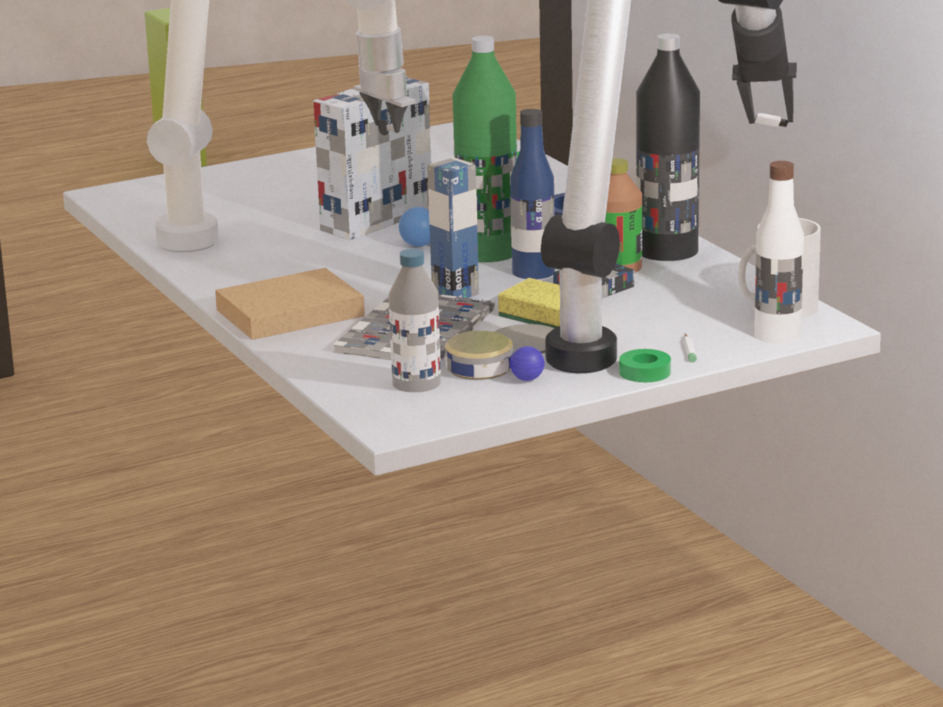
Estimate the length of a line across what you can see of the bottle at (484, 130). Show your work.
Actual size ≈ 31.8 cm
Edges: (483, 35), (487, 261)
Size in the image = √((487 - 483)² + (261 - 35)²) = 226 px
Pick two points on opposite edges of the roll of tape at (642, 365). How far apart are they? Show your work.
Actual size ≈ 6.3 cm
Edges: (619, 365), (670, 365)
Size in the image = 670 - 619 = 51 px
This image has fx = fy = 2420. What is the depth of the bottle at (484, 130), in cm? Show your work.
Distance from the camera = focal length × actual size / size in the image = 2420 × 31.8 / 226 = 340.5 cm
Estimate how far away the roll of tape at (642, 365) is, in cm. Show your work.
Distance from the camera = focal length × actual size / size in the image = 2420 × 6.3 / 51 = 298.9 cm
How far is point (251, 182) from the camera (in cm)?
375.1
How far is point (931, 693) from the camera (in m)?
3.482
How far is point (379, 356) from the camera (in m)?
3.084
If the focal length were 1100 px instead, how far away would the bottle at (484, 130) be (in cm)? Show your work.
Distance from the camera = focal length × actual size / size in the image = 1100 × 31.8 / 226 = 154.8 cm
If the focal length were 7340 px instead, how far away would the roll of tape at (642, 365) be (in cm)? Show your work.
Distance from the camera = focal length × actual size / size in the image = 7340 × 6.3 / 51 = 906.7 cm
